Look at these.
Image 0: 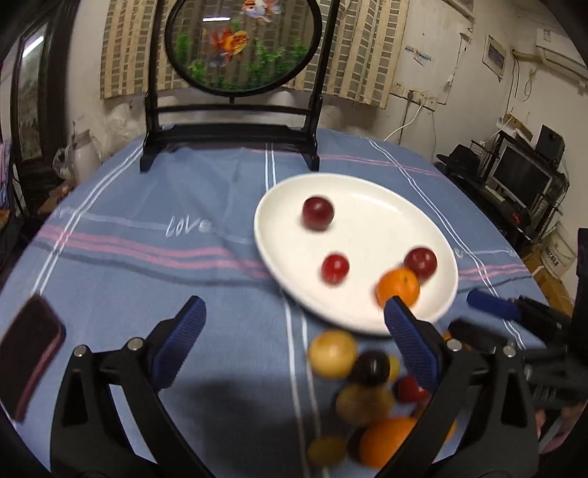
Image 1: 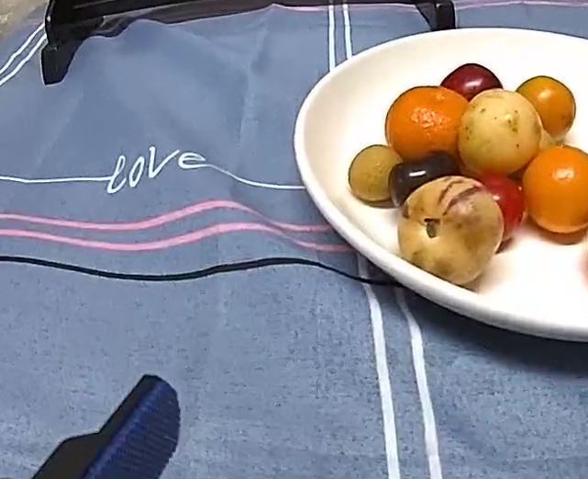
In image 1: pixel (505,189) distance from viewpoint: 21.6 cm
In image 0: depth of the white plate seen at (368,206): 32.9 cm
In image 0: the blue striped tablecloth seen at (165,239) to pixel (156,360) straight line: 19.9 cm
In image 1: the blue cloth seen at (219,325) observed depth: 21.8 cm
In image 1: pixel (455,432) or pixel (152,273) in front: pixel (455,432)
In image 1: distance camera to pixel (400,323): 20.2 cm
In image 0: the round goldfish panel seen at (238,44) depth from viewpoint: 30.1 cm
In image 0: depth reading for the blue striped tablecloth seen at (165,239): 22.8 cm
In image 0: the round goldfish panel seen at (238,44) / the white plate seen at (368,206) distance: 37.6 cm
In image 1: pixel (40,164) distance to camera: 32.3 cm
